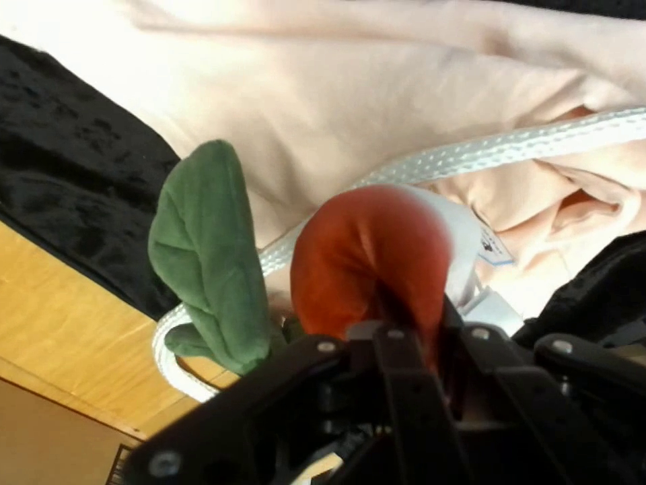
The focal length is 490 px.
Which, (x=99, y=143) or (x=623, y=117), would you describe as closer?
(x=623, y=117)

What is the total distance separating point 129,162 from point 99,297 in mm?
111

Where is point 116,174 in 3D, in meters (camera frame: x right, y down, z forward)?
(-0.116, -0.038, 0.276)

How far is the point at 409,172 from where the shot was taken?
0.708 ft

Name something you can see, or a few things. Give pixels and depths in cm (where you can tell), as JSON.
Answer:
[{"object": "white rope", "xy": [507, 154]}, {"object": "peach cloth bag", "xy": [319, 87], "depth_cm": 21.7}, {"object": "stuffed red toy", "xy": [373, 248]}]

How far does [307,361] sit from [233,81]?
0.15 meters

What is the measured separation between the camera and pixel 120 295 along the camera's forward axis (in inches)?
12.94

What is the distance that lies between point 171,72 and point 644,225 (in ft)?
0.77

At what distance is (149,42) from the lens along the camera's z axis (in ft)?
0.72

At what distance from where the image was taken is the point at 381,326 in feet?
0.43

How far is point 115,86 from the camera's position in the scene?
23.9cm

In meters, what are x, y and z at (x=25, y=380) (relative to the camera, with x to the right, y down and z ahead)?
(-0.233, 0.108, 0.384)

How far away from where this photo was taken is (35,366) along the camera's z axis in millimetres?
376

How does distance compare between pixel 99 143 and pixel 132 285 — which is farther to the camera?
pixel 132 285

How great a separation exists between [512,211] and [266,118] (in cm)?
12.4

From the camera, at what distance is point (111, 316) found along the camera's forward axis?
13.54 inches

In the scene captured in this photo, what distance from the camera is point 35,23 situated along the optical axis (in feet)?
0.73
